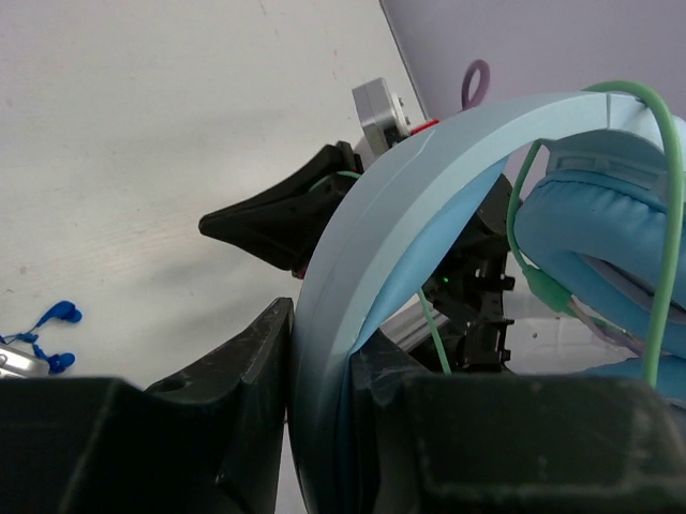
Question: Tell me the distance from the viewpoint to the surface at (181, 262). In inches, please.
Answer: 17.2 inches.

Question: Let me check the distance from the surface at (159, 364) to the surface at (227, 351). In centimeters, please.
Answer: 34.8 centimeters.

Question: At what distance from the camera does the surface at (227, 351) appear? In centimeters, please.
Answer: 9.6 centimeters.

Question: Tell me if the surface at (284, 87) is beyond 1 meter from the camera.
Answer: No.

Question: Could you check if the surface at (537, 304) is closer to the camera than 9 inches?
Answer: No.

